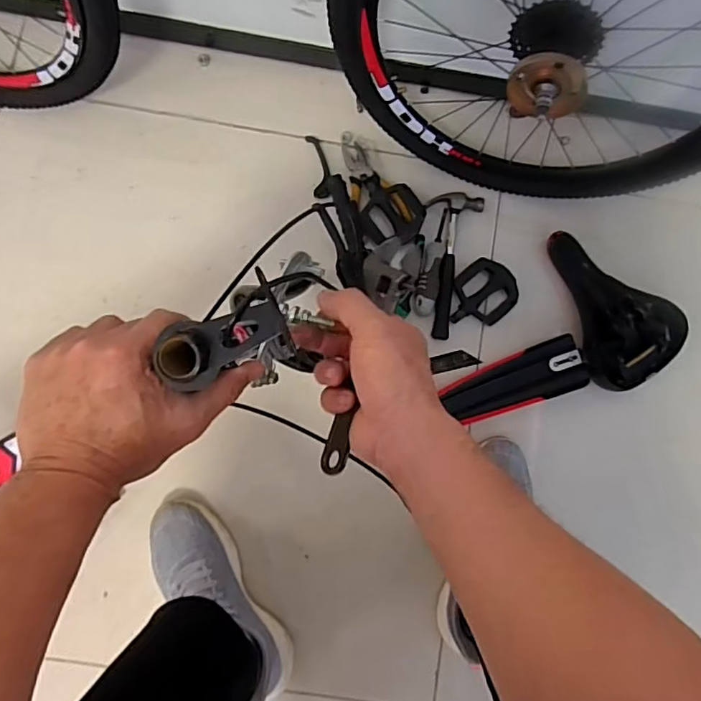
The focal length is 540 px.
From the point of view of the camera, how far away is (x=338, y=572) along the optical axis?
82.4 centimetres

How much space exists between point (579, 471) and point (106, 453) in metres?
0.741

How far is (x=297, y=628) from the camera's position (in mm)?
825

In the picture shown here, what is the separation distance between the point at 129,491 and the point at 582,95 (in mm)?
808

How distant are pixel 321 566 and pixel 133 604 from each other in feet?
0.888

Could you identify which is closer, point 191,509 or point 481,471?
point 481,471

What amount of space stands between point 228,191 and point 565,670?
745 mm

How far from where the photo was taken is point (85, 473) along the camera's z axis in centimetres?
34.5

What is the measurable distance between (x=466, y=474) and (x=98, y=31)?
69.4 centimetres

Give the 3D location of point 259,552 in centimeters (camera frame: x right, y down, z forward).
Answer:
(-12.8, 28.7, 83.1)

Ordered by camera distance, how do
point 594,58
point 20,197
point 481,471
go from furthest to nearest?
point 20,197
point 594,58
point 481,471

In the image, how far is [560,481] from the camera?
876 millimetres

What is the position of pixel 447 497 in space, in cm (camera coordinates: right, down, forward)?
(5.9, 8.5, 32.7)

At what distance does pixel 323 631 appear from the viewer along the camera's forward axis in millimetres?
826

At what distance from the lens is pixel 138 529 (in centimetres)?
84.3

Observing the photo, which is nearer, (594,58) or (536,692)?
(536,692)

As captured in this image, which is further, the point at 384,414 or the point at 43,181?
the point at 43,181

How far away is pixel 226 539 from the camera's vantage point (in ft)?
2.651

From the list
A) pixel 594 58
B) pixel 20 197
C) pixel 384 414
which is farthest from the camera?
pixel 20 197

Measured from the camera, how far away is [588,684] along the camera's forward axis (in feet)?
0.847

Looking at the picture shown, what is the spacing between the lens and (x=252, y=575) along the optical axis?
0.828m

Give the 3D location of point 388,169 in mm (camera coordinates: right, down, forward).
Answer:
(61, -282, 808)

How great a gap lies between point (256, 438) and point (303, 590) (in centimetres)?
22.6
